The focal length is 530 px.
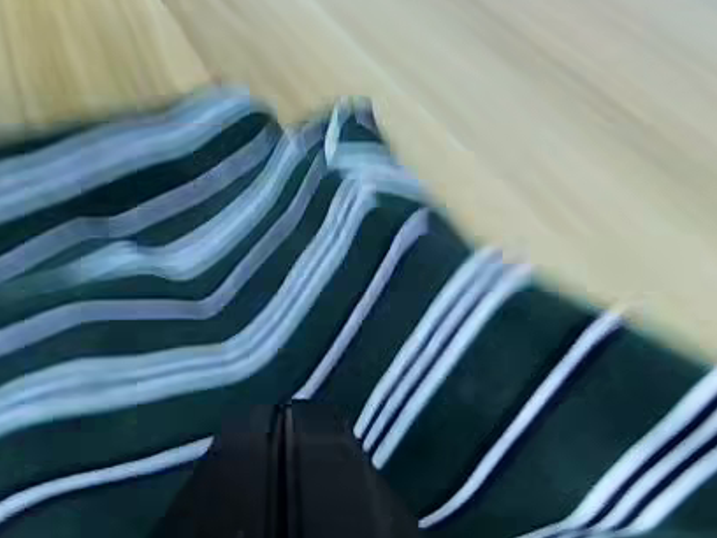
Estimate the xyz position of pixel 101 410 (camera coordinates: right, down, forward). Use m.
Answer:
(-0.067, 0.036, 0.129)

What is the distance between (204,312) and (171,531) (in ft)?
0.318

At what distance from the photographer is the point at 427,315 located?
0.537 feet

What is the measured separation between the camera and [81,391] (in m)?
0.131

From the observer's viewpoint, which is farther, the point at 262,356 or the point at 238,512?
the point at 262,356

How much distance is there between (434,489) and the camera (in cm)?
12.8

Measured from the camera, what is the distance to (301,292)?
16.2cm

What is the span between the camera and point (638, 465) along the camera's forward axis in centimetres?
14.3

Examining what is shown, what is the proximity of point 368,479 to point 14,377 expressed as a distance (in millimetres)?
110

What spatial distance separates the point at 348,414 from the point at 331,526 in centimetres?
7.5

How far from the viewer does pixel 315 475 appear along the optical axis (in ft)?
0.231

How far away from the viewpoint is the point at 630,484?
138 mm

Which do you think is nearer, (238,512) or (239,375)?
(238,512)

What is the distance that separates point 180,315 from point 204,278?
0.56 inches

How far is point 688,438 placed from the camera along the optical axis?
15.1cm

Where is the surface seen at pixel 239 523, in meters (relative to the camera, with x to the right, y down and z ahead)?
(-0.015, 0.032, 0.062)

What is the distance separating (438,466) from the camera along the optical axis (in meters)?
0.132

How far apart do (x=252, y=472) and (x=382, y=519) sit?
0.019 meters

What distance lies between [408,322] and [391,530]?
10.0 cm

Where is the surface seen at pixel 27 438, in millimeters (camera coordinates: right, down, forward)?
(-82, 41, 120)
